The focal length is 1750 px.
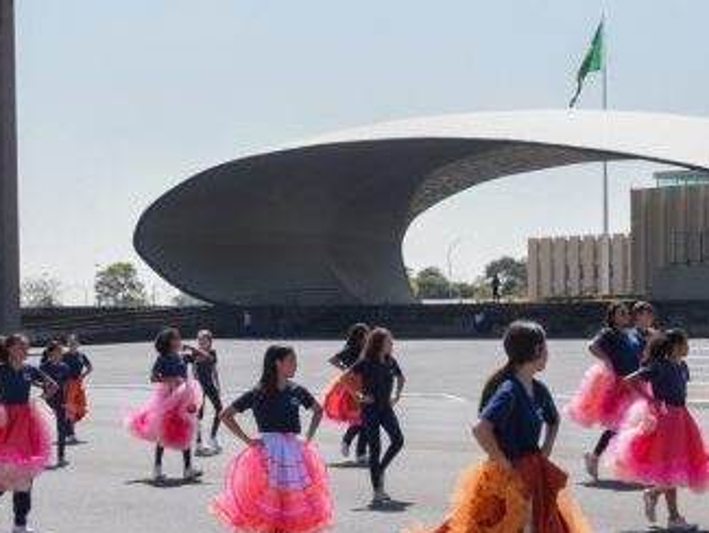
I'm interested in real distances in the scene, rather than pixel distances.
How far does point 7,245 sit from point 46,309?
35.9m

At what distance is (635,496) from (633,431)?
94.3 inches

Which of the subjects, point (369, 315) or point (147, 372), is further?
point (369, 315)

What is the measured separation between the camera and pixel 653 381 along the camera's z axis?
13.6 m

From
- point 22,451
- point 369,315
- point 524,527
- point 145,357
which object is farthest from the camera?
point 369,315

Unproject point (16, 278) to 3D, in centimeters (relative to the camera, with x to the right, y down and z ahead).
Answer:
(-825, 29, 4275)

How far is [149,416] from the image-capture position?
18.6 metres

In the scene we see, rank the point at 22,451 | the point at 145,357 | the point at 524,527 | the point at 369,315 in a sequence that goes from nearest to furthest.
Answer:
1. the point at 524,527
2. the point at 22,451
3. the point at 145,357
4. the point at 369,315

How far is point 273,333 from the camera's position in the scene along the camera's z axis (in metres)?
74.0

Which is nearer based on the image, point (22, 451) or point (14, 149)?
point (22, 451)

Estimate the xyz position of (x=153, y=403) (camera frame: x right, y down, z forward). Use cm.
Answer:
(-214, 146, 1873)

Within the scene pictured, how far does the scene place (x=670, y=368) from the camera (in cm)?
1370

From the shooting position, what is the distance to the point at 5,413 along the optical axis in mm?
14546

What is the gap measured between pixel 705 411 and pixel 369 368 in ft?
47.0

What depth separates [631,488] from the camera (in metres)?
16.8

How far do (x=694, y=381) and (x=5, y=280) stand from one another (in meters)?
16.7

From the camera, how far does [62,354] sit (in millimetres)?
20049

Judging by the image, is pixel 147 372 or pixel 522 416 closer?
pixel 522 416

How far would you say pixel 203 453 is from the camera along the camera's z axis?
2196cm

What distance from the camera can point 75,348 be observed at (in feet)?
68.2

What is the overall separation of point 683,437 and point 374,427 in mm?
3492

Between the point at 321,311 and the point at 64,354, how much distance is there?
5369cm

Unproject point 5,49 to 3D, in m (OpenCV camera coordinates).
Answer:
(-8.34, -5.19, 41.85)
